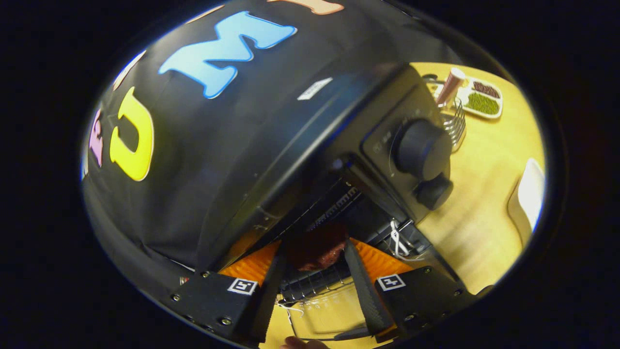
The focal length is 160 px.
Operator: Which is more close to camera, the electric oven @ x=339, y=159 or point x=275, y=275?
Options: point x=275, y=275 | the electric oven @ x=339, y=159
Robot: the electric oven @ x=339, y=159
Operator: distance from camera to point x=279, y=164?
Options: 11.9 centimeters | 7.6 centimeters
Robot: 7.6 centimeters
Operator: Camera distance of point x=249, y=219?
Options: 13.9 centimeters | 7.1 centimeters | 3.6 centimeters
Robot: 7.1 centimeters
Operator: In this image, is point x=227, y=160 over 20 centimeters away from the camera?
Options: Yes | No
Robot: Yes
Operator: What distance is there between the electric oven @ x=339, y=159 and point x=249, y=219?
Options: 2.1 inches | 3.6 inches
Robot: 2.1 inches
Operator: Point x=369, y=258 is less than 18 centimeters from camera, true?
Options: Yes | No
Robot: Yes
